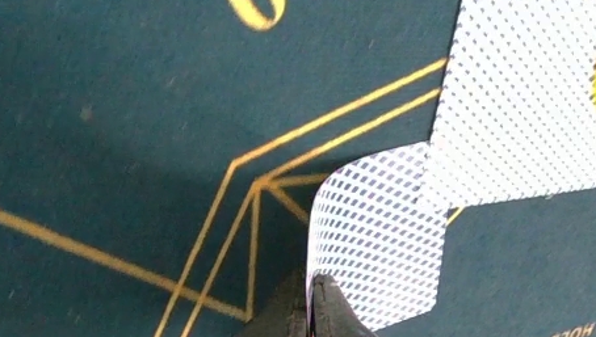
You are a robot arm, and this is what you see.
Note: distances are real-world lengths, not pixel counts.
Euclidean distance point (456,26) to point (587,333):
17.6 cm
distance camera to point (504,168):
17.3 cm
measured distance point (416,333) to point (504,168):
6.3 cm
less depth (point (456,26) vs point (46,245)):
point (46,245)
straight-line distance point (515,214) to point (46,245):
14.2 cm
